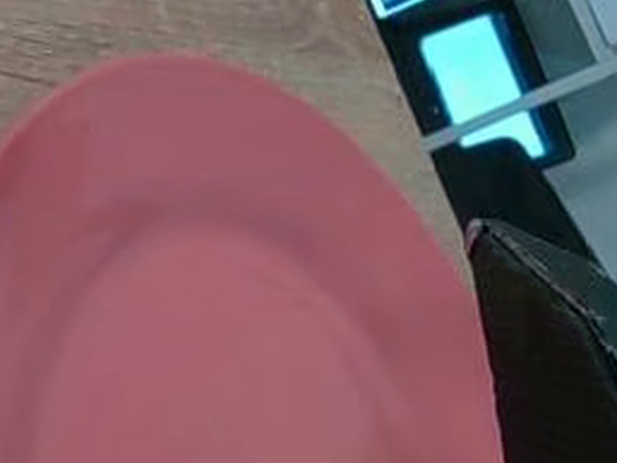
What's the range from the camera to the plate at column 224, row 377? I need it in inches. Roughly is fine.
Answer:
8
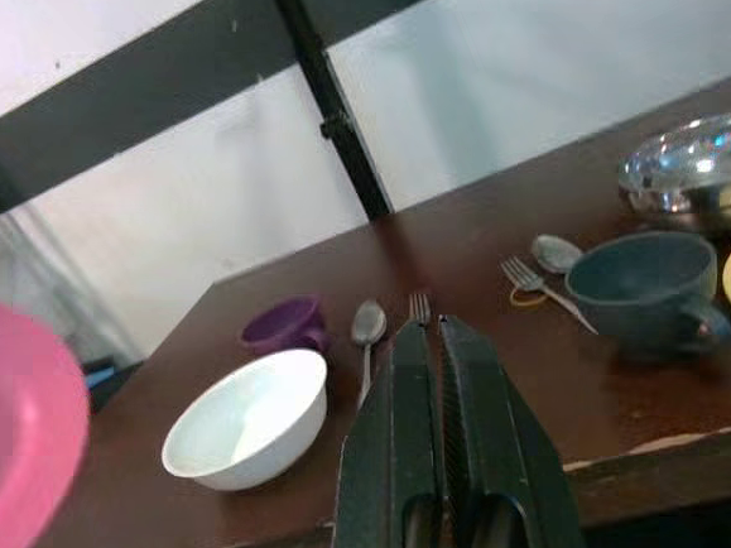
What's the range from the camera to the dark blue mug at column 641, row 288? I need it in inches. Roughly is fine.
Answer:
15
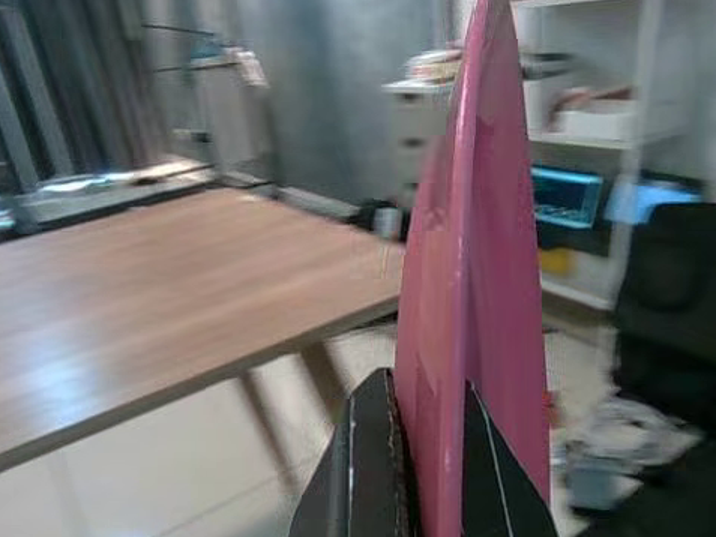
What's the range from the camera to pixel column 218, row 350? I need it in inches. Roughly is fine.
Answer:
20
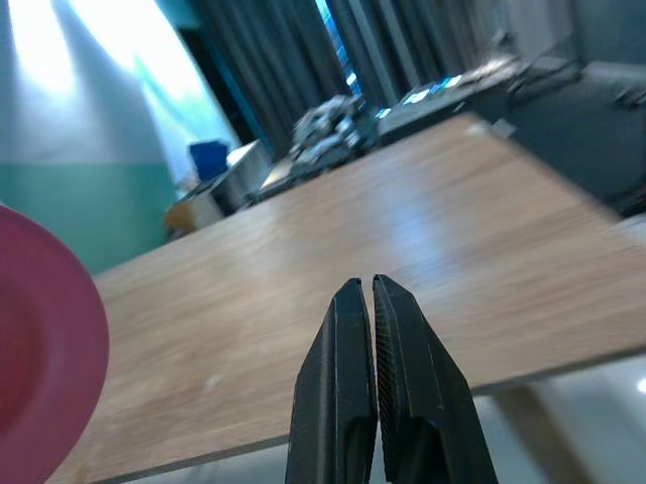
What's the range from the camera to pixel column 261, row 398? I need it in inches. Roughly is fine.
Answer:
11
